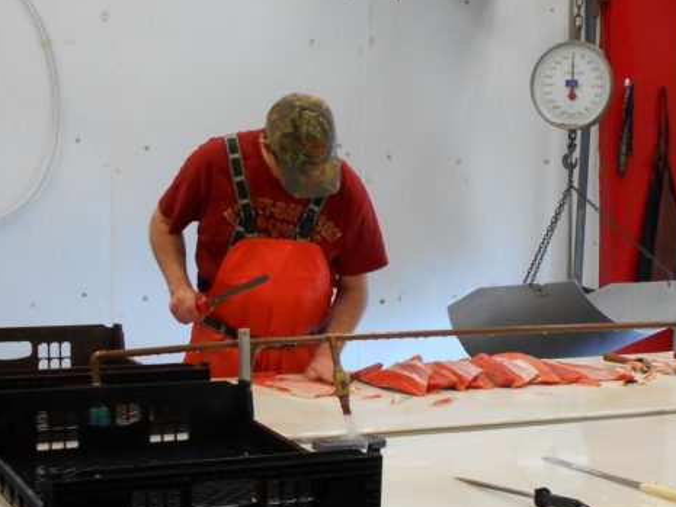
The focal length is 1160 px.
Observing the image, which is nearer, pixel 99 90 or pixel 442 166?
pixel 99 90

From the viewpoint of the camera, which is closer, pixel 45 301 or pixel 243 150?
pixel 243 150

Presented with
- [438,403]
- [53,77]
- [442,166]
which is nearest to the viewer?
[438,403]

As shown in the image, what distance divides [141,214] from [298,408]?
2.04 m

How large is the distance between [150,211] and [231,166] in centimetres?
136

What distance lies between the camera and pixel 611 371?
3241 millimetres

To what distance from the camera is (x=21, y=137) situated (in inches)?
169

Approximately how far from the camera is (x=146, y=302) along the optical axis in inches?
181

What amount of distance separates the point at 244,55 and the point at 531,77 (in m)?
1.31

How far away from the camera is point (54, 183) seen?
437cm

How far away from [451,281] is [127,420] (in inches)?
136

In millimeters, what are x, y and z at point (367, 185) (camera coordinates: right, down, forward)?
(127, -298, 5068)

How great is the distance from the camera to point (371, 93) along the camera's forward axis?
5.03m

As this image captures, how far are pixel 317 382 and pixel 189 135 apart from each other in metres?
1.90

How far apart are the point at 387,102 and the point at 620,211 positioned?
143 cm

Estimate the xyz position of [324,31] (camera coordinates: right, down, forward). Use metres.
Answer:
(-0.05, -0.93, 4.87)

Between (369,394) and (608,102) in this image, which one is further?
(608,102)

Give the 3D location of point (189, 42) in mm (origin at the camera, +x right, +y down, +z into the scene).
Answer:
(-584, -830, 4579)

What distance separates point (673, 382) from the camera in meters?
3.19

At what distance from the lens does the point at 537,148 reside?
5.54m

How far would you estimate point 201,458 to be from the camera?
203 cm

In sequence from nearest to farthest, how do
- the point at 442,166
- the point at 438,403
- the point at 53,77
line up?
the point at 438,403
the point at 53,77
the point at 442,166

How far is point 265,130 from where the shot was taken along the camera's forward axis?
10.6ft
